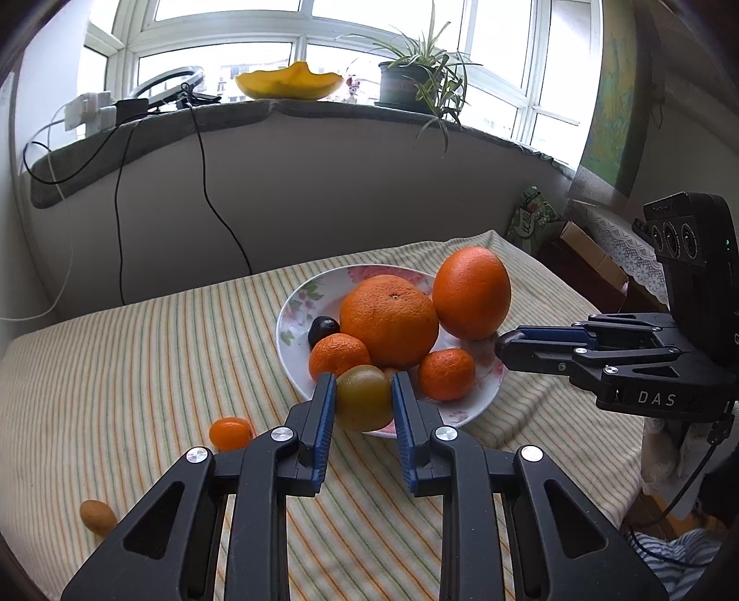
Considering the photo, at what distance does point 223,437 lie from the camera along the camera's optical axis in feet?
0.472

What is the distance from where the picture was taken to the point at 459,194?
61.9cm

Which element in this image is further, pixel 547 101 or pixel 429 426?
pixel 547 101

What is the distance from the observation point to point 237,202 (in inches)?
15.53

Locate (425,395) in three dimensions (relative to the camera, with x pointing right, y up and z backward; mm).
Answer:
(42, -60, -183)

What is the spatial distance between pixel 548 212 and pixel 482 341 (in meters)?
0.719

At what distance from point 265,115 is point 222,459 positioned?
0.428 m

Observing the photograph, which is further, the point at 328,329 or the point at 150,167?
the point at 150,167

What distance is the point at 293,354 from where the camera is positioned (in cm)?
18.9

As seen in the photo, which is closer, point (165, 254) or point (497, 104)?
point (165, 254)

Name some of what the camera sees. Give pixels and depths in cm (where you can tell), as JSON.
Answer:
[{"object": "small orange kumquat", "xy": [231, 432], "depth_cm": 14.6}, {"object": "striped cloth", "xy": [138, 370], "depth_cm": 18.0}, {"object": "greenish-brown round fruit", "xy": [362, 397], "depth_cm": 11.6}, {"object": "brown fruit", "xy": [98, 515]}, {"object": "flowered plate", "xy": [295, 310], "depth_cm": 22.1}]

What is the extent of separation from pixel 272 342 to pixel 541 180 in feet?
3.139

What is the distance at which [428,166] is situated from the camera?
0.528m

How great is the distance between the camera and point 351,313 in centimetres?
19.2

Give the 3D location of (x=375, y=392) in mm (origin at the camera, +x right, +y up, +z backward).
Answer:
(5, -36, -117)

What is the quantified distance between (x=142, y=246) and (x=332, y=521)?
0.446m

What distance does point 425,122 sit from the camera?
1.501 feet

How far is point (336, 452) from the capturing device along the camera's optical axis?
165 mm
